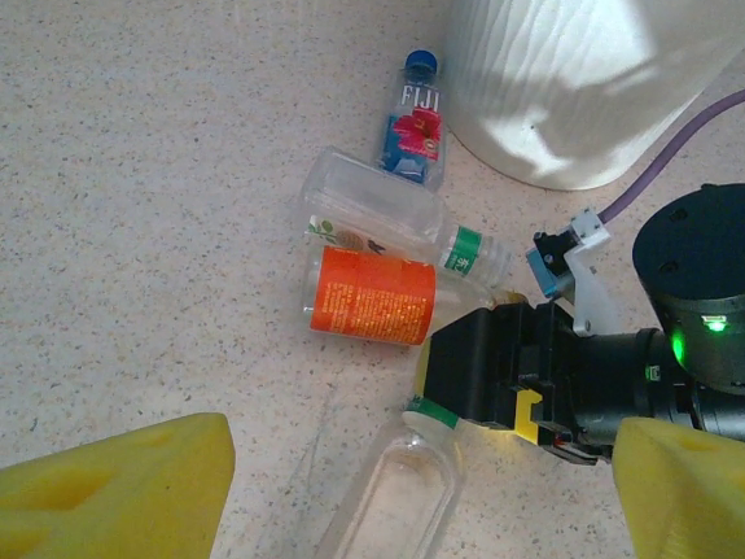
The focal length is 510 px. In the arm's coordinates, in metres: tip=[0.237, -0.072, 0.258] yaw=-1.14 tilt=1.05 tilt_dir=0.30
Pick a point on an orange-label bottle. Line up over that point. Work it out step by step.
Orange-label bottle: pixel (378, 297)
Spot straight below the gripper: (337, 530)
Error right in the image ≈ 0.012 m
Error up in the image ≈ 0.127 m
Image right, in the arm's axes = (cos(yaw), sin(yaw)) = (cos(-1.14), sin(-1.14)) = (0.418, -0.909)
Image up, in the arm's axes = (-sin(yaw), cos(yaw)) = (0.909, 0.418)
Move = error right * image right + error up * image up = 0.012 * (0.418, -0.909) + 0.127 * (0.909, 0.418) = (0.120, 0.042) m
Target = tip + move = (0.237, -0.072) + (0.120, 0.042) = (0.357, -0.030) m
Distance to move = sqrt(0.120^2 + 0.042^2) = 0.127 m
Lined up to begin with (within 0.02 m)? 0.127 >= 0.02, so no
